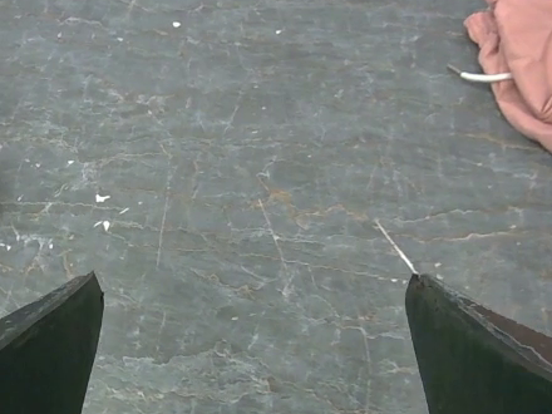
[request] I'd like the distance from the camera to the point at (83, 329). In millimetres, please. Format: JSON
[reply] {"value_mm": 130}
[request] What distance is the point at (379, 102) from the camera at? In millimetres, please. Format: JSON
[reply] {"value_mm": 472}
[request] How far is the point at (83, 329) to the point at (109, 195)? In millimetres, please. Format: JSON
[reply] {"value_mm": 301}
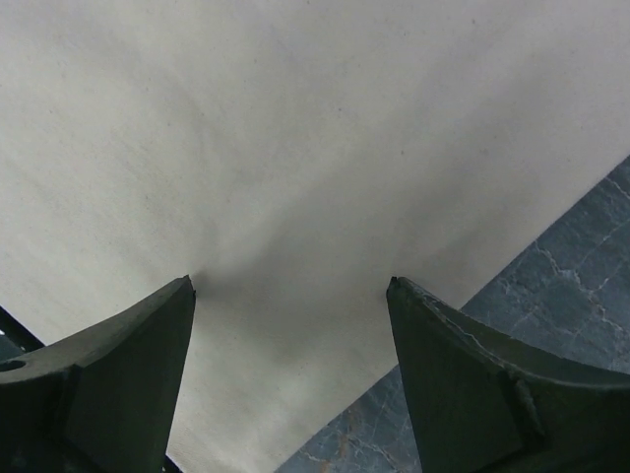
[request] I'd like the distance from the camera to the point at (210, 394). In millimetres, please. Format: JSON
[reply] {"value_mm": 164}
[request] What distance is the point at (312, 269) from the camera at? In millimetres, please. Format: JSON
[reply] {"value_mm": 153}
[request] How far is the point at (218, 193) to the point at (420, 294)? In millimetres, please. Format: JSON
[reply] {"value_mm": 76}
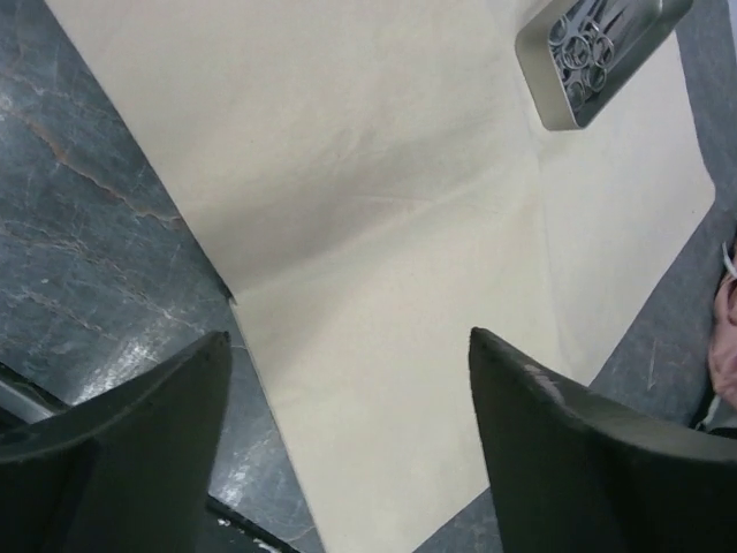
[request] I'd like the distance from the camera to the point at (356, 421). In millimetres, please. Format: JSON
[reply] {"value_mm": 356}
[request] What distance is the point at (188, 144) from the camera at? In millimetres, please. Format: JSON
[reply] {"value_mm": 257}
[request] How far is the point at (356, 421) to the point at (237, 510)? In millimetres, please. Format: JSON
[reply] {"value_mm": 98}
